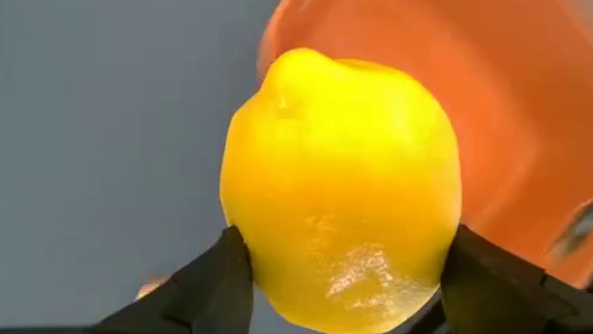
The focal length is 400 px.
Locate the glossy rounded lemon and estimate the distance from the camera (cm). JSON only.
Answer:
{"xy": [340, 191], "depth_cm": 8.3}

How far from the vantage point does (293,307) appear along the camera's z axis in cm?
9.7

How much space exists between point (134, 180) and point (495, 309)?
20.5cm

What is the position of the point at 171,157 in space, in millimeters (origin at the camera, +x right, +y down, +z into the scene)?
(-74, -6, 233)

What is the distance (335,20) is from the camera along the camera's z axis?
0.836 feet

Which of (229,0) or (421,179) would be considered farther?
(229,0)

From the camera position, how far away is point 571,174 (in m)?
0.243

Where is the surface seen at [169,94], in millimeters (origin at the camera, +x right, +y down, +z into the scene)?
(-75, -43, 234)

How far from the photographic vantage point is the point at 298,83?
3.44 inches

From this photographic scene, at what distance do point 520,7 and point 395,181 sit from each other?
18.9cm

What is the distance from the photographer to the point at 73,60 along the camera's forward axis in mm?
222

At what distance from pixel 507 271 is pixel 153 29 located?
0.736 feet

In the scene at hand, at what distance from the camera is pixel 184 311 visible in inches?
2.41

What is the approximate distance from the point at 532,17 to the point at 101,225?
0.874ft

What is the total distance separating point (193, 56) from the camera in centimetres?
23.7

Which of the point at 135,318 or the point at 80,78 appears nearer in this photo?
the point at 135,318

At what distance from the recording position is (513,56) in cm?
24.2
